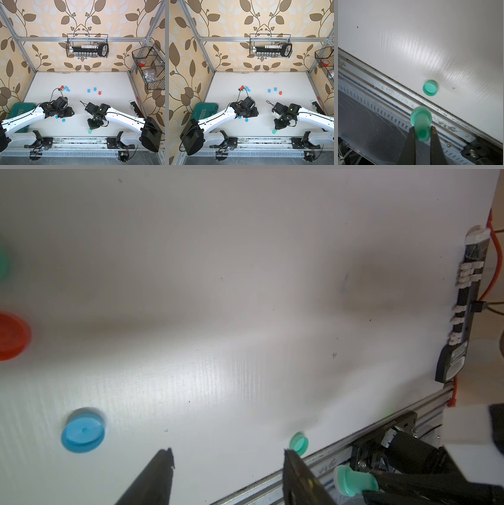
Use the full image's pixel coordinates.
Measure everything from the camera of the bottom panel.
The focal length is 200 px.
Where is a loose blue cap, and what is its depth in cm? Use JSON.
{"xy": [83, 429], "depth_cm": 14.6}
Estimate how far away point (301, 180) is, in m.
0.186
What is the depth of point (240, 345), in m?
0.193
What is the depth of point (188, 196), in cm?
14.7
